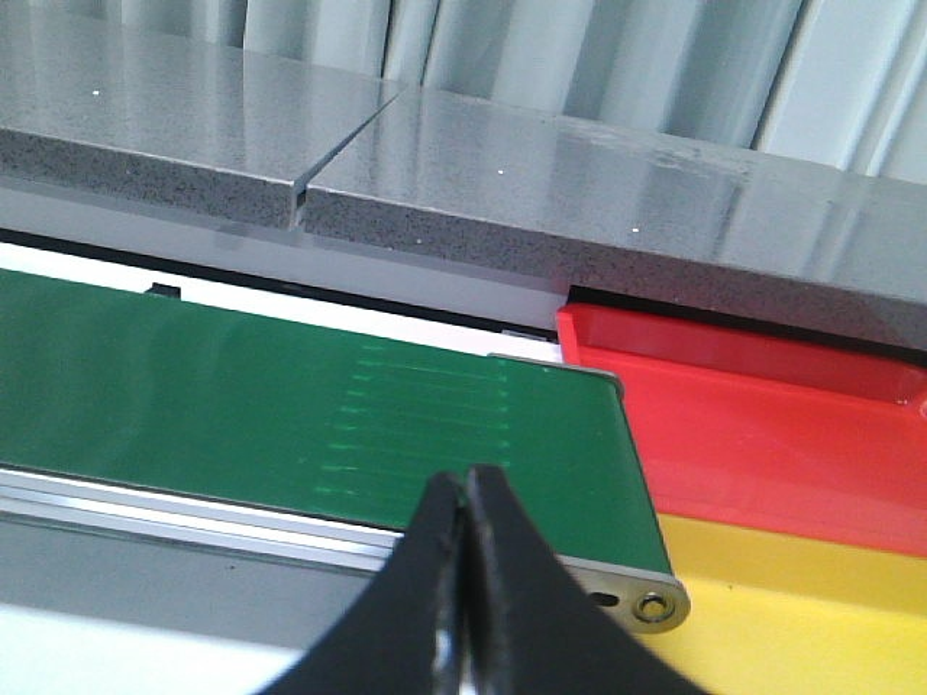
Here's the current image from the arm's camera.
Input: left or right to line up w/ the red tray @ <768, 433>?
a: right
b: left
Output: a
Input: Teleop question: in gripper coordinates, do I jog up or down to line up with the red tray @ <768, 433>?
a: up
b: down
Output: b
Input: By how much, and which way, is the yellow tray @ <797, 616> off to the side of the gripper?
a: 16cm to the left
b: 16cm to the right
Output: b
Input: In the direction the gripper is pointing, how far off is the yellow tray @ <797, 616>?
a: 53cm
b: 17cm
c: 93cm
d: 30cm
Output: b
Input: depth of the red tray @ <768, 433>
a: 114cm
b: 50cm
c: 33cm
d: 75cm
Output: b
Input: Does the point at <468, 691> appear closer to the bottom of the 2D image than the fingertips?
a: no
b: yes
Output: b
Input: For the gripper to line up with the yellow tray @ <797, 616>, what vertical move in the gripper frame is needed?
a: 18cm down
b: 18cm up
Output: a
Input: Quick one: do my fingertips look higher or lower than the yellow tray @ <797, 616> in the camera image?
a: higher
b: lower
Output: a
